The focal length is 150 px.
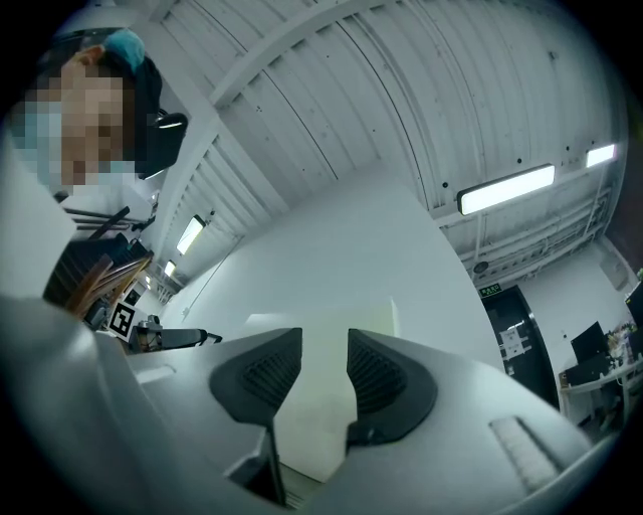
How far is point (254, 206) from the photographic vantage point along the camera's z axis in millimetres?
1766

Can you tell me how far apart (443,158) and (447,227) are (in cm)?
76.4

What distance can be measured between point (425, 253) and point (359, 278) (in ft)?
0.561

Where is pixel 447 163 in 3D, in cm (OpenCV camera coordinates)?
(115.1, -85.2, 105.1)

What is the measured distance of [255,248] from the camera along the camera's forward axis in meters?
1.188

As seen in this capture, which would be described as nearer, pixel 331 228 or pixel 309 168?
pixel 331 228

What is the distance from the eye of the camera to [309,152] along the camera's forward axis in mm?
1260

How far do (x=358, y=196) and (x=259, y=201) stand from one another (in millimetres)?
1385

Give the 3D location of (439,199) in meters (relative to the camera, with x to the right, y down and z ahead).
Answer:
(1.194, -0.571, 1.296)

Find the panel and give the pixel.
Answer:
(352, 320)

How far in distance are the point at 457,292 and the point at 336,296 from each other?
267mm

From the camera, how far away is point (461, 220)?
133.4 cm

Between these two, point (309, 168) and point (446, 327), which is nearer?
point (446, 327)

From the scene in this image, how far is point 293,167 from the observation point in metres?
1.378

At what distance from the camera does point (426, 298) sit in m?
0.245

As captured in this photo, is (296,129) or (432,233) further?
(296,129)

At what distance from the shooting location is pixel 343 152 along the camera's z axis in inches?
47.84

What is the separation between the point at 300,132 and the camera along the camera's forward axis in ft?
3.751
